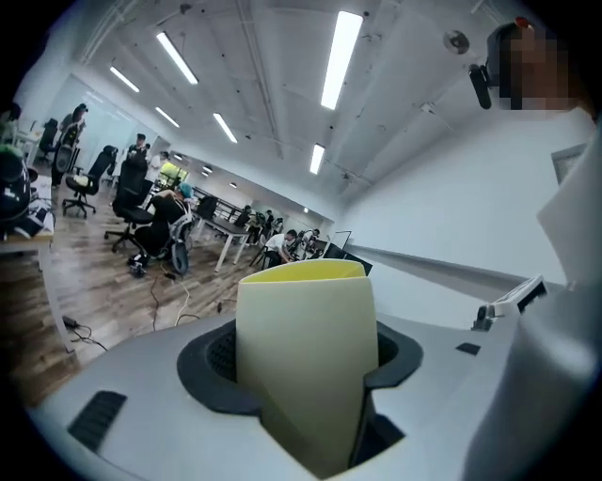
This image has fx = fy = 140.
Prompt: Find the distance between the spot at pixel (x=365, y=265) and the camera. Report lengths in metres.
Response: ~1.522 metres

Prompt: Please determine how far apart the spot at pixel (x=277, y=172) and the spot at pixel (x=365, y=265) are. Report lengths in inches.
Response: ~170.0 inches

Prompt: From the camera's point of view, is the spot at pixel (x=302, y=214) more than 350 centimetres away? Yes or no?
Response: yes

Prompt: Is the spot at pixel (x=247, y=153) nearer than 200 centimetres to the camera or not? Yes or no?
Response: no

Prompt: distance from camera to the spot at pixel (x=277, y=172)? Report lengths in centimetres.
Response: ~460.1 centimetres

